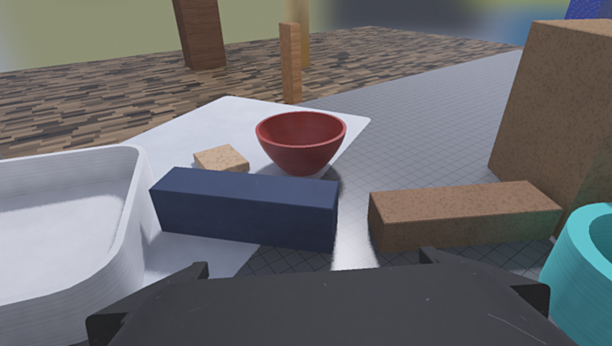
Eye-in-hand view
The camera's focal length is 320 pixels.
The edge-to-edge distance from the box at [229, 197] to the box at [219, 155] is 40 millimeters.
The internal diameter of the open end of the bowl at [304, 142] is 86 millimeters.
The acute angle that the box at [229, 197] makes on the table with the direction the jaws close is 15 degrees.
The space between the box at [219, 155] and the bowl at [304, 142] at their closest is 22 millimeters.
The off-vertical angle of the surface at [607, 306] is 0 degrees.
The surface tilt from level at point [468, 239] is 90 degrees.
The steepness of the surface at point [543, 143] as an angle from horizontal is 90 degrees.
